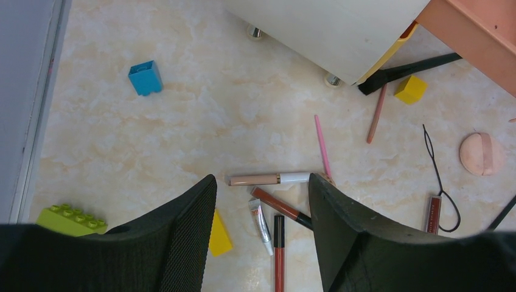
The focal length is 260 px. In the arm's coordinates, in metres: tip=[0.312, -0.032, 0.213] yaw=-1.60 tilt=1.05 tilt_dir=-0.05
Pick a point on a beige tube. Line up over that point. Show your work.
Beige tube: at (269, 179)
Going straight down, the gripper lands at: (254, 187)
Offset right in the picture ≈ 0.019 m
Offset up in the picture ≈ 0.011 m
Picture right, in the arm's axes = (cos(yaw), sin(yaw)) = (cos(-1.60), sin(-1.60)) = (-0.029, -1.000)
Picture up, in the arm's axes = (-sin(yaw), cos(yaw)) = (1.000, -0.029)
Move = offset right * picture right + offset up * picture up = 0.019 * (-0.029, -1.000) + 0.011 * (1.000, -0.029) = (0.010, -0.019) m
Target = tip + move = (0.312, -0.032) + (0.010, -0.019) = (0.322, -0.051) m
Length of the move = sqrt(0.010^2 + (-0.019)^2) = 0.021 m
Lined up before moving (within 0.02 m)? 0.021 >= 0.02, so no
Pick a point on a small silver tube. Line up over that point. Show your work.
Small silver tube: at (255, 203)
Going straight down, the gripper lands at: (254, 187)
Offset right in the picture ≈ 0.001 m
Offset up in the picture ≈ -0.020 m
Picture right, in the arm's axes = (cos(yaw), sin(yaw)) = (cos(-1.60), sin(-1.60)) = (-0.029, -1.000)
Picture up, in the arm's axes = (-sin(yaw), cos(yaw)) = (1.000, -0.029)
Move = offset right * picture right + offset up * picture up = 0.001 * (-0.029, -1.000) + (-0.020) * (1.000, -0.029) = (-0.020, 0.000) m
Target = tip + move = (0.312, -0.032) + (-0.020, 0.000) = (0.292, -0.032) m
Length of the move = sqrt((-0.020)^2 + 0.000^2) = 0.02000 m
Lined up before moving (within 0.02 m)? 0.02000 >= 0.02, so no
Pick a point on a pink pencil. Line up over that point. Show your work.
Pink pencil: at (317, 124)
Going straight down, the gripper lands at: (254, 187)
Offset right in the picture ≈ 0.085 m
Offset up in the picture ≈ 0.086 m
Picture right, in the arm's axes = (cos(yaw), sin(yaw)) = (cos(-1.60), sin(-1.60)) = (-0.029, -1.000)
Picture up, in the arm's axes = (-sin(yaw), cos(yaw)) = (1.000, -0.029)
Move = offset right * picture right + offset up * picture up = 0.085 * (-0.029, -1.000) + 0.086 * (1.000, -0.029) = (0.084, -0.087) m
Target = tip + move = (0.312, -0.032) + (0.084, -0.087) = (0.396, -0.119) m
Length of the move = sqrt(0.084^2 + (-0.087)^2) = 0.121 m
Lined up before moving (within 0.02 m)? 0.121 >= 0.02, so no
